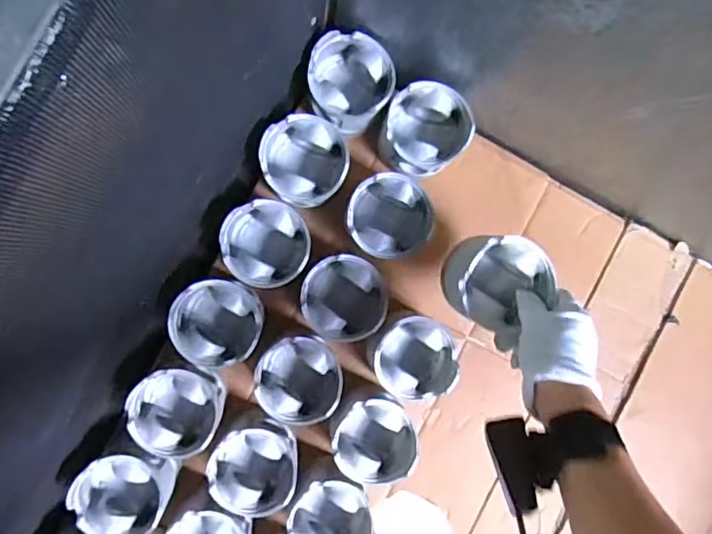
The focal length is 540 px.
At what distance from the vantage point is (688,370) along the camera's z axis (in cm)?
70.0

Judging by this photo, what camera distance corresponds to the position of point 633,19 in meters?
0.378

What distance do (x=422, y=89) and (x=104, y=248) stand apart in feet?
1.185

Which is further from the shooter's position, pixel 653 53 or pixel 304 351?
pixel 304 351

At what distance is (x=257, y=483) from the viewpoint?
60.1cm

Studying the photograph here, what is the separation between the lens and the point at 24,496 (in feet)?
1.665

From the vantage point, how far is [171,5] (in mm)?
273

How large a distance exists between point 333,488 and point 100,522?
0.244 meters

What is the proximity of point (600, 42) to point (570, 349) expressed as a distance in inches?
9.46

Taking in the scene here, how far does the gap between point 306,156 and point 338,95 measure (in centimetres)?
7.8

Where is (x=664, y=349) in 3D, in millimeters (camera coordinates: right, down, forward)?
(391, 104, 689)

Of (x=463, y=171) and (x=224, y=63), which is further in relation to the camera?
(x=463, y=171)

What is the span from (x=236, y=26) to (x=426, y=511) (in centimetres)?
57.2

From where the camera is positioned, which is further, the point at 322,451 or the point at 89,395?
the point at 322,451

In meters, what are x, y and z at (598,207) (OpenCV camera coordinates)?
(0.303, -0.074, 0.678)

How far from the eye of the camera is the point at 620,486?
0.346 metres

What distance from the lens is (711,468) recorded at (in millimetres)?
689

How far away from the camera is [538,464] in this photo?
40.6cm

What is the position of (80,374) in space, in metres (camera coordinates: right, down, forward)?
(-0.255, 0.099, 0.500)

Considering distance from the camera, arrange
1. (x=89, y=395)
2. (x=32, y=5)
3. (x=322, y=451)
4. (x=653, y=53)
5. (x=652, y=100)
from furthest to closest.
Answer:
(x=322, y=451)
(x=89, y=395)
(x=652, y=100)
(x=653, y=53)
(x=32, y=5)

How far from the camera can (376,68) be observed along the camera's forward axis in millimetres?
582

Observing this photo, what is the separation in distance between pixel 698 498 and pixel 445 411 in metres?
0.339

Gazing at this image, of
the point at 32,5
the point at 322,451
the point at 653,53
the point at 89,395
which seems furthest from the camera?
the point at 322,451
